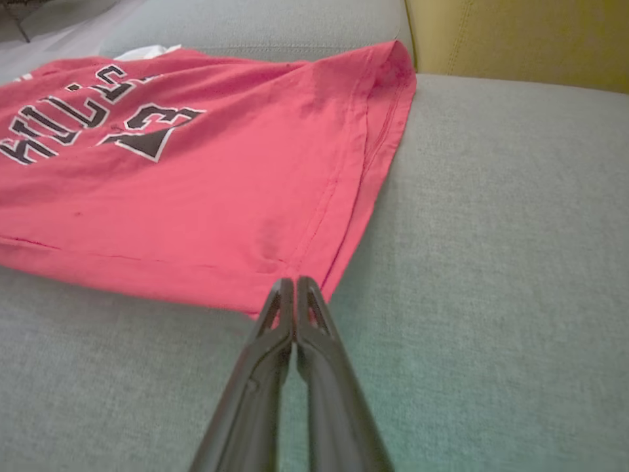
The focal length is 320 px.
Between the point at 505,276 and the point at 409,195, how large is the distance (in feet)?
0.25

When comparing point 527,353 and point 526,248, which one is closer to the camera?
point 527,353

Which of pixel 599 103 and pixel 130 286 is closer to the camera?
pixel 130 286

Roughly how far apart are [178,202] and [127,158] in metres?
0.06

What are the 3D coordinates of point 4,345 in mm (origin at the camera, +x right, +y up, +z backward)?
(-171, -60, -157)

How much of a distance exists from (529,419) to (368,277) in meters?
0.10

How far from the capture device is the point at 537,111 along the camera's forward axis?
0.30 meters

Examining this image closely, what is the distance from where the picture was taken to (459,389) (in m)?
0.15

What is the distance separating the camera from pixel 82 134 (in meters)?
0.25

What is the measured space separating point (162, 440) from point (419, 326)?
133 millimetres

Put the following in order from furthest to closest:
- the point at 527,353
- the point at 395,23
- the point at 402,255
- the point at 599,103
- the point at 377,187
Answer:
the point at 395,23 → the point at 599,103 → the point at 377,187 → the point at 402,255 → the point at 527,353

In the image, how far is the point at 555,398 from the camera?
0.14 m

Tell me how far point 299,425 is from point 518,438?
0.09 metres

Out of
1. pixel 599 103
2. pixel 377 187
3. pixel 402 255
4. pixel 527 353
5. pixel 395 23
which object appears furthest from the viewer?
pixel 395 23

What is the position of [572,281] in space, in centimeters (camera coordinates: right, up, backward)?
(14.0, -2.5, -18.0)

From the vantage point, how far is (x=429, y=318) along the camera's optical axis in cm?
16.6

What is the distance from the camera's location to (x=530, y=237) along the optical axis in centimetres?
19.9

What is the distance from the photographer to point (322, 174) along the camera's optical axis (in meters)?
0.22

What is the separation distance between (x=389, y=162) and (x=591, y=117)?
21.0cm

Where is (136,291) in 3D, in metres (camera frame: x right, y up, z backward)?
(-0.090, -0.028, -0.156)

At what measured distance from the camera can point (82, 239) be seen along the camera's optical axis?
0.18m

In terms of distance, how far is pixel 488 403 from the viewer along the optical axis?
14.3 centimetres

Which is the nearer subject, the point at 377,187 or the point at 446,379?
the point at 446,379
